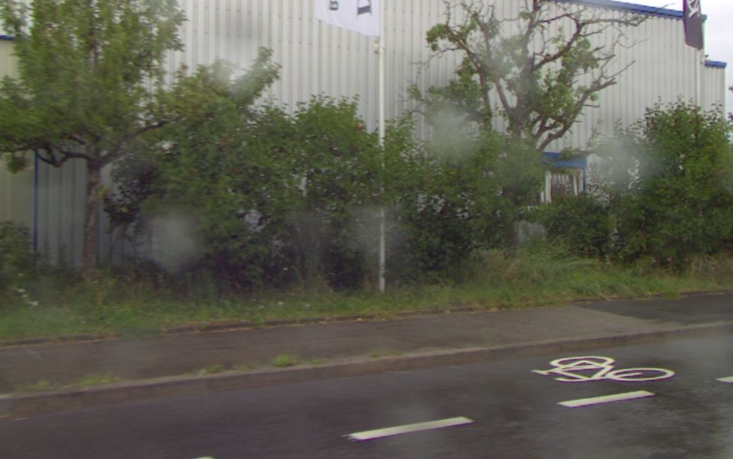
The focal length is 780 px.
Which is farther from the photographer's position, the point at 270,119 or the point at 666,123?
the point at 666,123

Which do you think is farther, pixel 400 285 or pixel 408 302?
pixel 400 285

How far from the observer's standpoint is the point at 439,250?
38.6 ft

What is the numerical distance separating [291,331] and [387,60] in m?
8.62

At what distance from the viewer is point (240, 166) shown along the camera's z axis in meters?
9.52

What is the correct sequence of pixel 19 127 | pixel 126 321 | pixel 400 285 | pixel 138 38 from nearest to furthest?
pixel 126 321
pixel 19 127
pixel 138 38
pixel 400 285

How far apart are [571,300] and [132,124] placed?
6359mm

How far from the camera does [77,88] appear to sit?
26.5 feet

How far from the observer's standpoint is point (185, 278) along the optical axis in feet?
36.0

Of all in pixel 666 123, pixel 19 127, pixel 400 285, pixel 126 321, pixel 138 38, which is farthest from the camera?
pixel 666 123

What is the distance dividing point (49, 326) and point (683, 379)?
1075cm

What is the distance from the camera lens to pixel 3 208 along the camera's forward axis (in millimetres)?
11797

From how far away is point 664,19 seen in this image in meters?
19.5

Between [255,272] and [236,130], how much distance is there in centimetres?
192

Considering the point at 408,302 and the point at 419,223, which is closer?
the point at 408,302

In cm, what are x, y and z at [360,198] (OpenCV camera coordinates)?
(-10, -40, 1047)

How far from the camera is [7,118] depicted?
323 inches

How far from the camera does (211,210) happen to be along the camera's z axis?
8.61 m

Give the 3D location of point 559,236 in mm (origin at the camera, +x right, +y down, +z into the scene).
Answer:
(3491, 108, 15164)

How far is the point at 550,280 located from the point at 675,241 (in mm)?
5175

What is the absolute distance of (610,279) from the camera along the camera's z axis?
12.5 metres

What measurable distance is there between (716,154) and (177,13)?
29.4ft

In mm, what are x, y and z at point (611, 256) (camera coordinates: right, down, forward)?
(4377, 447, 15040)
